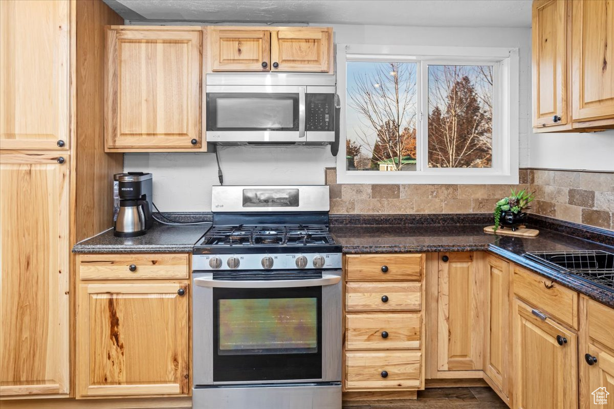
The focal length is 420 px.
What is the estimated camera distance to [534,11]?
2248 mm

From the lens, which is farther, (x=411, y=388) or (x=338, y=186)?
(x=338, y=186)

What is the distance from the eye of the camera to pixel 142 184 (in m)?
2.53

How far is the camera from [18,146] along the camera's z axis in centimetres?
215

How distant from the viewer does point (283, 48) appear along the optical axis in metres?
2.49

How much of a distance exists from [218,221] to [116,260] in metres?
0.73

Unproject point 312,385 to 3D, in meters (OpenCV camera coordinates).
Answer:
(0.03, 0.94, 2.20)

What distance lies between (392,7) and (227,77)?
1073mm

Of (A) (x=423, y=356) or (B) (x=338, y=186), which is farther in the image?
(B) (x=338, y=186)

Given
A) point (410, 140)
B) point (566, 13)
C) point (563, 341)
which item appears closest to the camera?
point (563, 341)

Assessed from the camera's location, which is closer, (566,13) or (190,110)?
(566,13)

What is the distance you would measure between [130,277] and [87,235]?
397 mm

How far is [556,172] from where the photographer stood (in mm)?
2652

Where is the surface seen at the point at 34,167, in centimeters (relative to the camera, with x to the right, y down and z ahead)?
(-139, -19, 216)

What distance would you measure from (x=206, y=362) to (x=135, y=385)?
41cm

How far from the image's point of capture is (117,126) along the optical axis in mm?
2498

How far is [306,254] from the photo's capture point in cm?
218

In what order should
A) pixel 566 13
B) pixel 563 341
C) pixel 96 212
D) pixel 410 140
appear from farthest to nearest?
pixel 410 140
pixel 96 212
pixel 566 13
pixel 563 341

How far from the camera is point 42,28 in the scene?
214cm

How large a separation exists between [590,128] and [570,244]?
607mm

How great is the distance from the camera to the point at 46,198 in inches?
85.0

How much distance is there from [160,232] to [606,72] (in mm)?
2365

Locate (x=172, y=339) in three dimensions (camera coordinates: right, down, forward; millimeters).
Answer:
(-701, 701, 2199)
